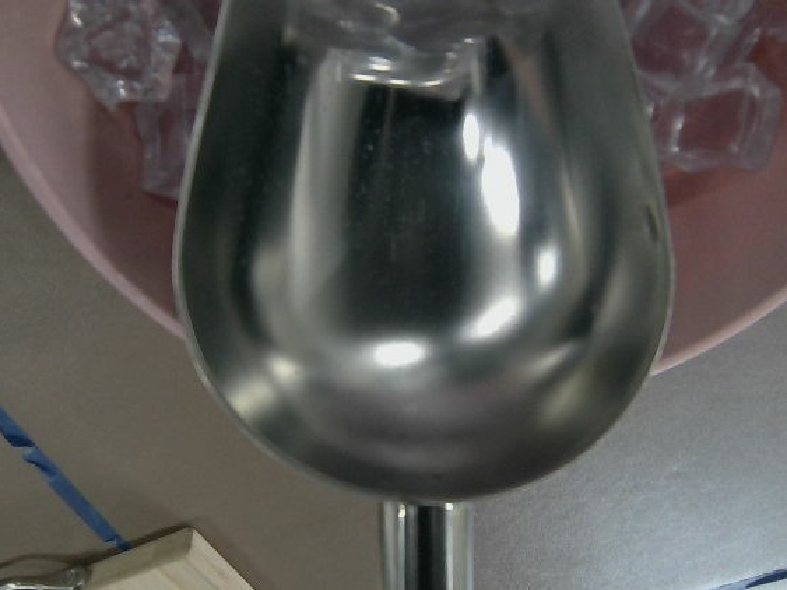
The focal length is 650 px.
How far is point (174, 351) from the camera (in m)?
0.27
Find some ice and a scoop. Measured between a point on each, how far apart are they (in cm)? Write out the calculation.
Ice: pixel (120, 45), depth ≈ 14.3 cm
Scoop: pixel (422, 238), depth ≈ 12.4 cm
Gap in the image plane ≈ 8.0 cm
Depth gap = 14.3 - 12.4 = 1.9 cm
Straight-line distance = sqrt(gap in the image plane^2 + depth gap^2) = sqrt(8.0^2 + 1.9^2) = 8.2 cm
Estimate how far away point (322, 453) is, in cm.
11.6
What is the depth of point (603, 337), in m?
0.12
